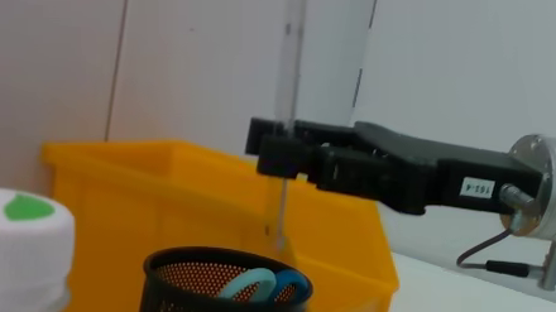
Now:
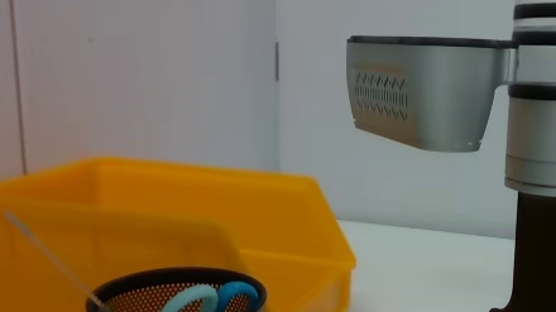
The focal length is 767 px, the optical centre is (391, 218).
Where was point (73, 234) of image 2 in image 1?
[141, 202]
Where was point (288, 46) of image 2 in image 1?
[372, 73]
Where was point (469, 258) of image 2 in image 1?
[508, 311]
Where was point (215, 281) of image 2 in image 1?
[266, 270]
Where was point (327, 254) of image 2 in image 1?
[373, 273]
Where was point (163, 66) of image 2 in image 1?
[252, 67]
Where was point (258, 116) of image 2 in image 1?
hidden
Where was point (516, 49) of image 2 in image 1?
moved
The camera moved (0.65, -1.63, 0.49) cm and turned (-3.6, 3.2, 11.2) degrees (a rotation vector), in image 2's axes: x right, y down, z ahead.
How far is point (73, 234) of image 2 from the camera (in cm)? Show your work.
Same point in image 1: (141, 202)
Lens distortion: small
Without the rotation = (141, 202) rotated by (3.6, -3.2, -11.2) degrees = (90, 207)
Disparity in y = 207 - 234 = -27 px
Pixels from centre = 207 - 218 = -11 px
Depth = (focal length × move down - pixels from centre × move ahead) / disparity = (767 × (-1.63) - (-11) × 0.49) / (-27) = (-1250.21 - (-5.39)) / (-27) = -1244.82 / (-27) = 46.1 cm
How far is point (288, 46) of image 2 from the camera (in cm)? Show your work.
Same point in image 1: (372, 73)
Lens distortion: small
Without the rotation = (372, 73) rotated by (3.6, -3.2, -11.2) degrees = (296, 33)
Disparity in y = 33 - 46 = -13 px
Pixels from centre = 33 - 218 = -185 px
Depth = (focal length × move down - pixels from centre × move ahead) / disparity = (767 × (-1.63) - (-185) × 0.49) / (-13) = (-1250.21 - (-90.65)) / (-13) = -1159.56 / (-13) = 89.2 cm
